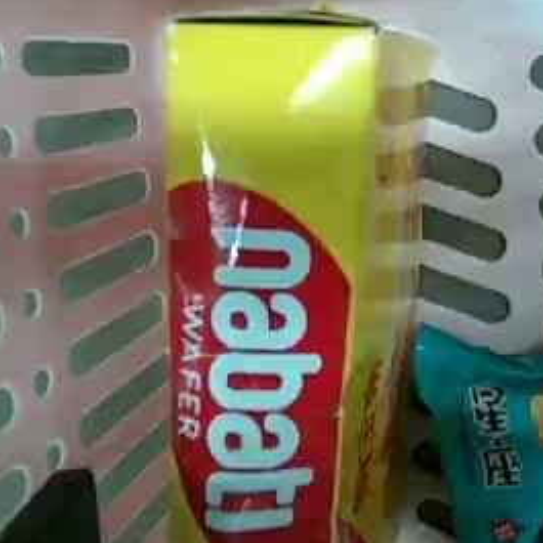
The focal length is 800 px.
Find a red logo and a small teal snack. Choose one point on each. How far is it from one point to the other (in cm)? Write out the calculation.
Red logo: at (259, 291), depth ≈ 13.3 cm
Small teal snack: at (527, 414), depth ≈ 19.0 cm
Gap across the image ≈ 6.7 cm
Depth gap = 19.0 - 13.3 = 5.7 cm
Distance = √(gap across the image² + depth gap²) = √(6.7² + 5.7²) = 8.8 cm
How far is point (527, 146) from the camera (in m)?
0.217
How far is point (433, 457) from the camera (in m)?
0.234
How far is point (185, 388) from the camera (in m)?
0.138
